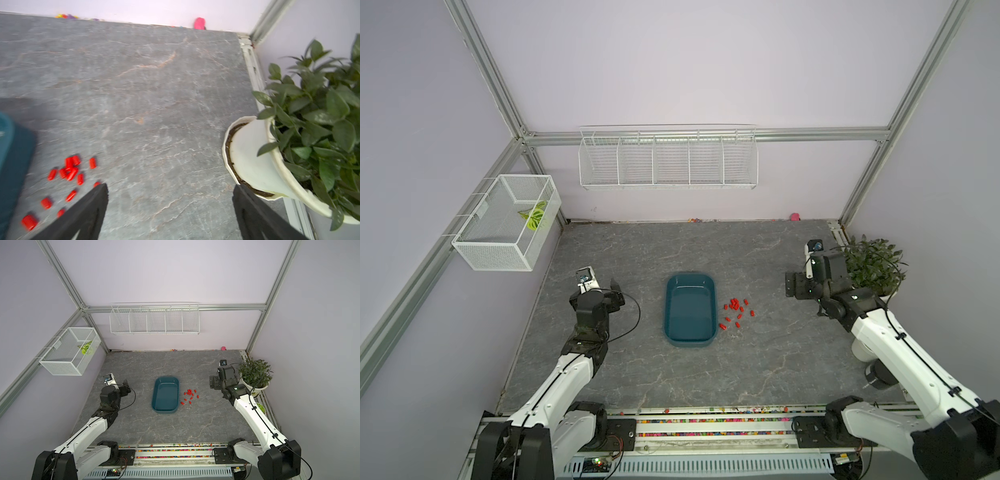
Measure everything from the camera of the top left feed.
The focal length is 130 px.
Straight-line range from the fingertips to the sleeves near (71,168): 25.3 cm.
The planar move that aligns the end effector with the potted plant near (308,135) is 15.9 cm right and 0.3 cm up.
